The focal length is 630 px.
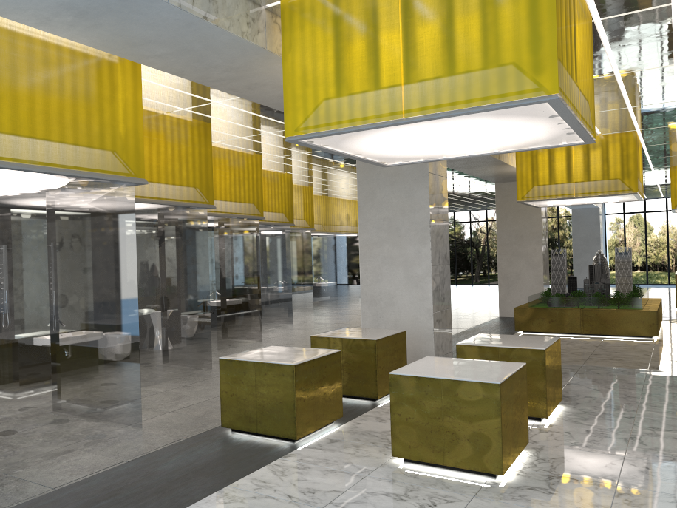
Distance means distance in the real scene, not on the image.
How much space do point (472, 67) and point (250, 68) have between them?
3.26 metres

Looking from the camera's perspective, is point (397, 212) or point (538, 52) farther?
point (397, 212)

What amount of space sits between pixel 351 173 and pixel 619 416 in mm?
16352

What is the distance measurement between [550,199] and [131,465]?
16.5 meters

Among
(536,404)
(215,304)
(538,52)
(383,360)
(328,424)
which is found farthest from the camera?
(215,304)

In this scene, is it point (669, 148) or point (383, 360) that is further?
point (669, 148)

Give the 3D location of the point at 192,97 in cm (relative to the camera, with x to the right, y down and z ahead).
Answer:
(-287, -315, 1236)

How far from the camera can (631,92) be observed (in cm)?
1514

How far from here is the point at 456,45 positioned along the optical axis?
7.29 meters

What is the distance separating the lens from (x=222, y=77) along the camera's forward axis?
934cm

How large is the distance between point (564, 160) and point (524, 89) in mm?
14650

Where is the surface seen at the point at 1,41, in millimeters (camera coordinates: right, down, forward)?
(-4136, -2669, 7187)

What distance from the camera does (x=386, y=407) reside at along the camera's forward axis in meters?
11.3

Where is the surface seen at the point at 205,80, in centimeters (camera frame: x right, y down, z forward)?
(-199, -264, 945)

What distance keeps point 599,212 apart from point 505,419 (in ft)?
139

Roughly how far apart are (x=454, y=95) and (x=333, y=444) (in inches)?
192

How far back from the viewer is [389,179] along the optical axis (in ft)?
48.2

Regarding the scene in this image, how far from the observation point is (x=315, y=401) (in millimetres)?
9365

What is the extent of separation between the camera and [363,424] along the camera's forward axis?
1018 cm

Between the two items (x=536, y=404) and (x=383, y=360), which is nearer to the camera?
(x=536, y=404)

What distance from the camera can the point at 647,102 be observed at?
16.3 metres

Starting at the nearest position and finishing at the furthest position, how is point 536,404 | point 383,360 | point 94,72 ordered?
1. point 94,72
2. point 536,404
3. point 383,360

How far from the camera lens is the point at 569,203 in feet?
76.6
